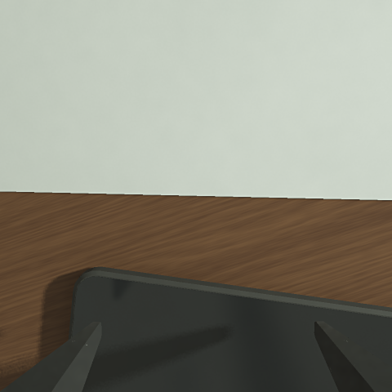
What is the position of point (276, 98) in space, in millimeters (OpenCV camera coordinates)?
(33, -39, 166)

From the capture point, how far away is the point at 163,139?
169 millimetres

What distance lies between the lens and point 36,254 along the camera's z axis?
0.179m

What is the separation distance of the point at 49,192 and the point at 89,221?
21 millimetres

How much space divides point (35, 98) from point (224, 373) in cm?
14.2

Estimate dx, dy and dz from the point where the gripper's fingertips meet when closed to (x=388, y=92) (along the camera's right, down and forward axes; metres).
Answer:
(0.073, -0.092, 0.008)

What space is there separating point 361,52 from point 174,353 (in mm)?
147

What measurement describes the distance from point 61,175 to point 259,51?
9.6 centimetres

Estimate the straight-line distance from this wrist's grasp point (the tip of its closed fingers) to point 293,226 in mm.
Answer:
56

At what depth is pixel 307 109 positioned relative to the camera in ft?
0.547

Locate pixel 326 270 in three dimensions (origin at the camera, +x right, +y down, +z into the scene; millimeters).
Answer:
(57, 33, 178)

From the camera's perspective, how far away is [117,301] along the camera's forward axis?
17.3 centimetres

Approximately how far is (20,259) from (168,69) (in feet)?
0.344

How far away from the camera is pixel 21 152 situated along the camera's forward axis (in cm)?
17.1

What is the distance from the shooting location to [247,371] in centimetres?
17.8

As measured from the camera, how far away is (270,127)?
168mm

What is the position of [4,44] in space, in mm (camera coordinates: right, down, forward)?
(-77, -61, 163)

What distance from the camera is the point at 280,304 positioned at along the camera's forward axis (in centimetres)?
17.2

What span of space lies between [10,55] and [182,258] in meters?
0.110

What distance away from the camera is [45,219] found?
0.176 metres
